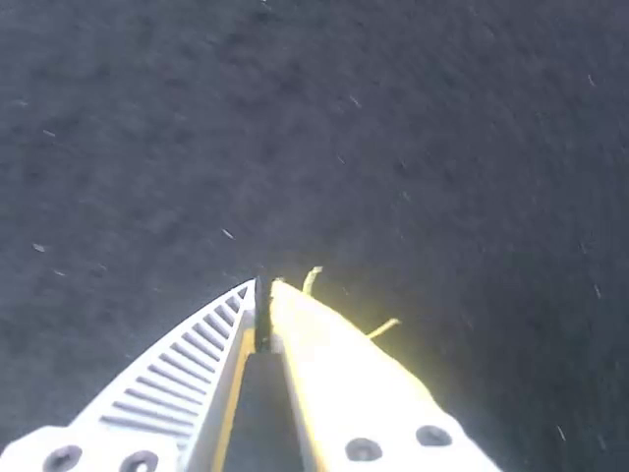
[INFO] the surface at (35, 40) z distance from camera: 0.191 m.
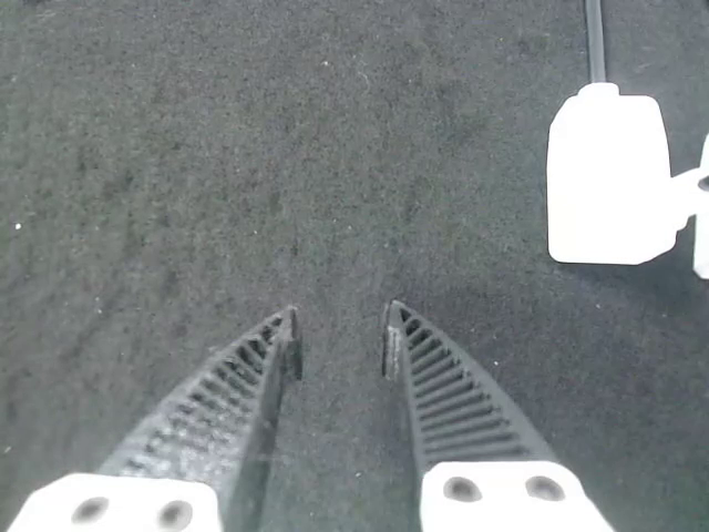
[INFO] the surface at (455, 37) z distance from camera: 0.178 m.
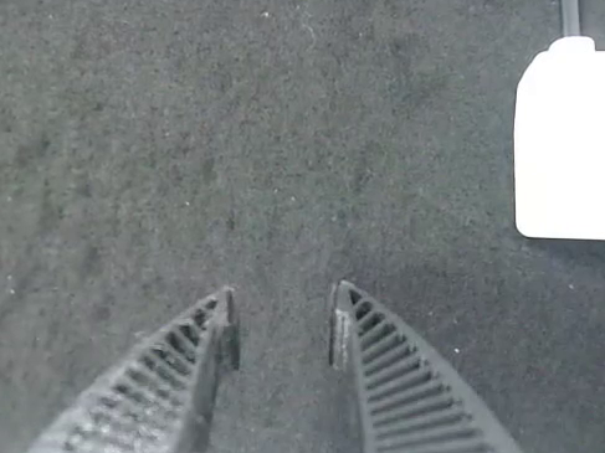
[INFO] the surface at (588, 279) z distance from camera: 0.152 m.
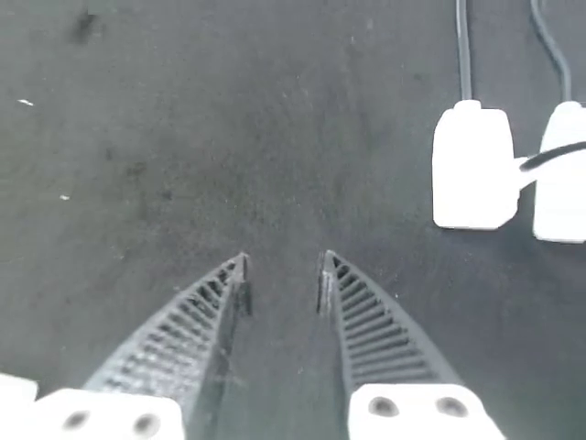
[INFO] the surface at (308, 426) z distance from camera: 0.168 m.
